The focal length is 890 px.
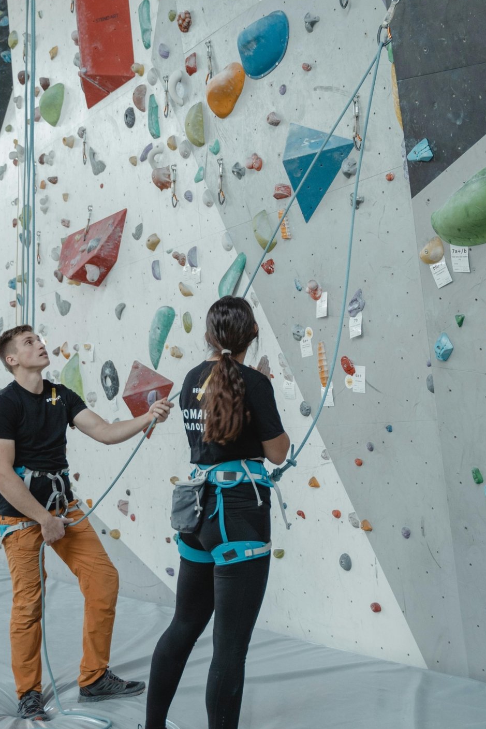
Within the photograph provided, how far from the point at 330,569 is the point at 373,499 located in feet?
1.14

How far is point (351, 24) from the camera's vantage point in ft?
9.31

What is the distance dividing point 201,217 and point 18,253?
2.09m

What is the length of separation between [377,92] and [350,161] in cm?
24

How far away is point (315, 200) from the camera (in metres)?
3.04

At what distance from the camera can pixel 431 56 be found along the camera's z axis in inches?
99.6

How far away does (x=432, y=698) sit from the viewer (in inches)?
98.1

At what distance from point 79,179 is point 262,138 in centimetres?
166

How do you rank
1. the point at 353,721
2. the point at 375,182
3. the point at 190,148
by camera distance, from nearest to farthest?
1. the point at 353,721
2. the point at 375,182
3. the point at 190,148

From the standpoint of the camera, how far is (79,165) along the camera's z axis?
4631mm

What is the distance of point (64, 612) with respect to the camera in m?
4.04

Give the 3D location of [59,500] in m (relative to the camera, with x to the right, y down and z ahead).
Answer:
(-0.53, 0.39, 2.63)

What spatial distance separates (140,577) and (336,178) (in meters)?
2.17

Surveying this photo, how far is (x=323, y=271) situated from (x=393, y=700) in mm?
1344

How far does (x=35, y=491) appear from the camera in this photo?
2579 mm

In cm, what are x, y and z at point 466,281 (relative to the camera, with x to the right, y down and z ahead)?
(64, -24, 253)

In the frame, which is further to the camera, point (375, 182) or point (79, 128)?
point (79, 128)

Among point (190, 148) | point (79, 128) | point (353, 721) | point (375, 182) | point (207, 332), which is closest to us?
point (207, 332)

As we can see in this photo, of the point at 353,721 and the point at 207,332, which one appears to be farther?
the point at 353,721

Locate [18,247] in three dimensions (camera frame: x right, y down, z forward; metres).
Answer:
(-1.36, -0.71, 5.39)

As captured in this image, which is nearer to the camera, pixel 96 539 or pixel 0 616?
pixel 96 539

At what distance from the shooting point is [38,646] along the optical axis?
103 inches

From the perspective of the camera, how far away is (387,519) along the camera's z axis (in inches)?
113
